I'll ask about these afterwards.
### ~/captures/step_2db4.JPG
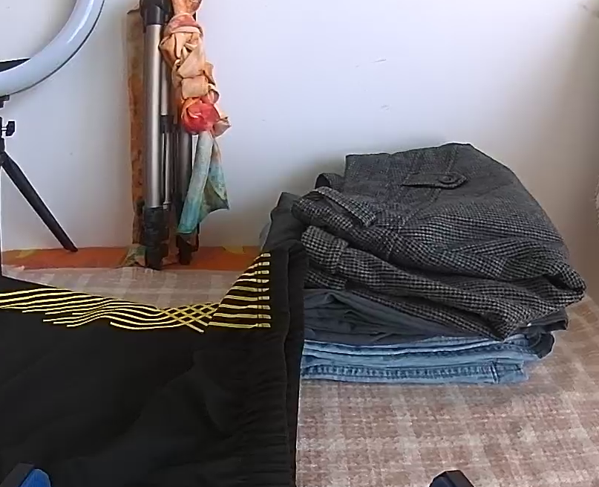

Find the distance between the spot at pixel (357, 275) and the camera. 314 mm
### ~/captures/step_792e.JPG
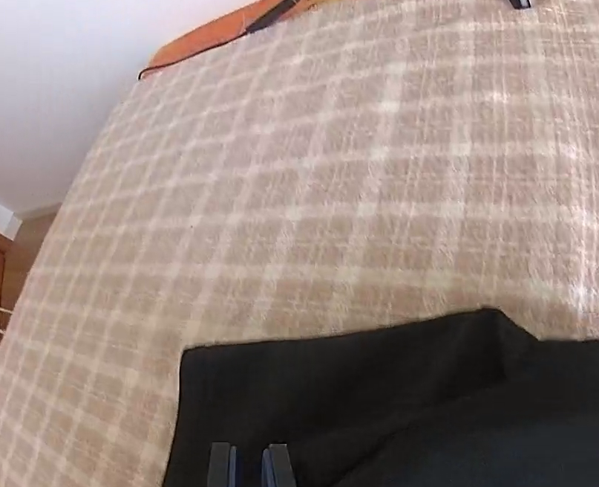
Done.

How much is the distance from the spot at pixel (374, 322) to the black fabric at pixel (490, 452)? 92 mm
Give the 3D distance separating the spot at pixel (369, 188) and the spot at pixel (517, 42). 151 mm
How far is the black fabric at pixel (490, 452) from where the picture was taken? 129 mm
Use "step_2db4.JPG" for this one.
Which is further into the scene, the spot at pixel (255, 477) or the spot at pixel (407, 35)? The spot at pixel (407, 35)
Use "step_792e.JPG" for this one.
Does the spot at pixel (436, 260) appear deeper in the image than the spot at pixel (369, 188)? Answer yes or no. No
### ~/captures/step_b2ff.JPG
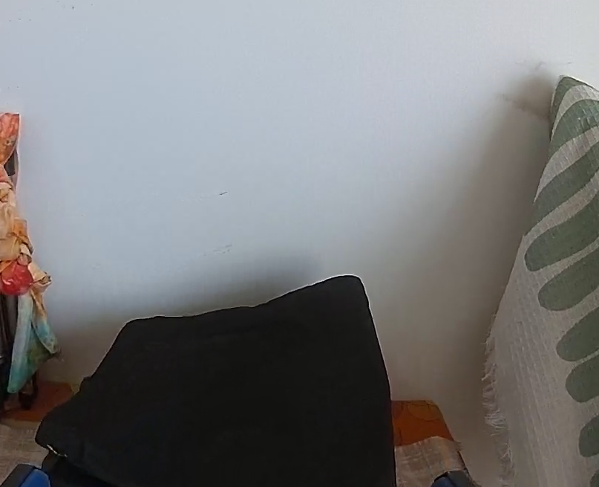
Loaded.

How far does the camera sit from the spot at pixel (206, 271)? 465 mm
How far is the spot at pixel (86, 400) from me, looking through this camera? 287 mm
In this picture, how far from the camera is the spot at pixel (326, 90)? 421 mm
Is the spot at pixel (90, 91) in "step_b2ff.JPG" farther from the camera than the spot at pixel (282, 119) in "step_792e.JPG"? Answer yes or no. Yes
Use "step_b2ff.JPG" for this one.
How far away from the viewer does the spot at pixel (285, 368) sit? 335 mm
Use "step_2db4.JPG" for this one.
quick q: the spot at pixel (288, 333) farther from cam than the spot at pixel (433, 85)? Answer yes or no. No
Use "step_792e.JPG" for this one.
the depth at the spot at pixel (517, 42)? 260 mm
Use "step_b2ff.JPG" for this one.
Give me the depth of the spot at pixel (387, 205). 464 mm
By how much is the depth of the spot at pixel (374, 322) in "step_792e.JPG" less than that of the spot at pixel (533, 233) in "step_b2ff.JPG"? 193 mm
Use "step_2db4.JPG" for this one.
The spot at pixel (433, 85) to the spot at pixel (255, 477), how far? 470 mm
